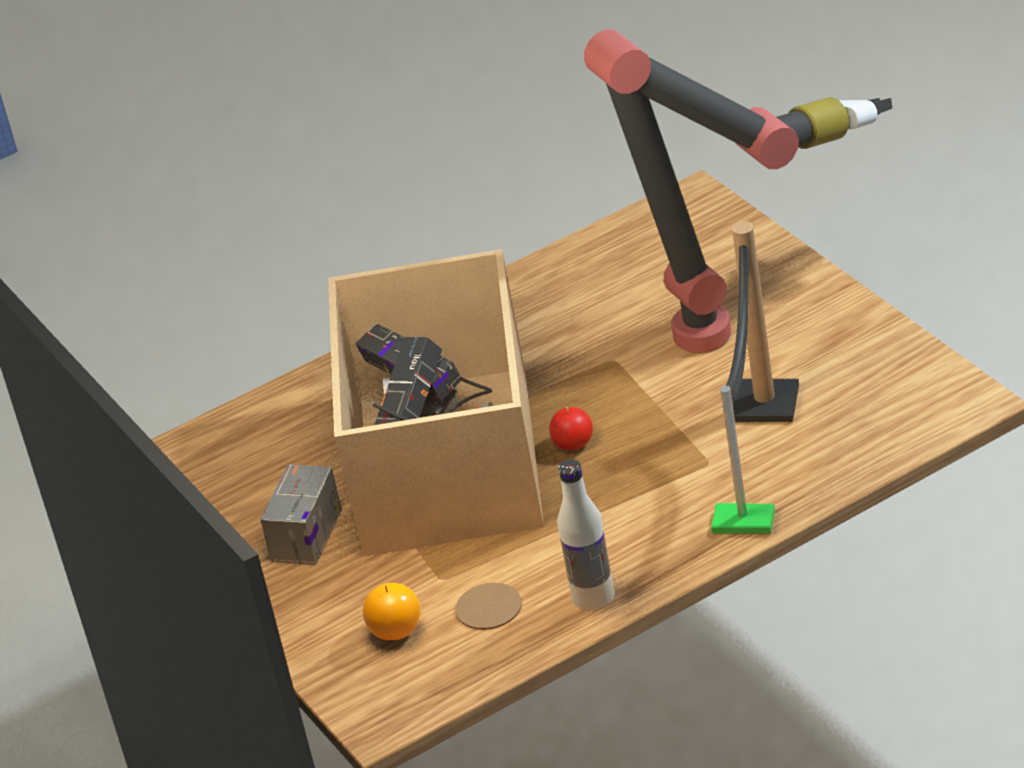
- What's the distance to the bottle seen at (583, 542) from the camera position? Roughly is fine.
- Roughly 14 ft.
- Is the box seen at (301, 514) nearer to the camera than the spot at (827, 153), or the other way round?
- Pretty sure it's the box seen at (301, 514).
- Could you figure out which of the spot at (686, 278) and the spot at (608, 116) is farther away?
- The spot at (608, 116) is the more distant one.
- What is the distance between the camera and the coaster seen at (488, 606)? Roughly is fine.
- Estimated at 14 ft.
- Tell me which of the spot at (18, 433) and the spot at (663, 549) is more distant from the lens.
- The spot at (18, 433) is the more distant one.
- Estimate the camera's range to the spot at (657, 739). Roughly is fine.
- Its depth is about 16 ft.
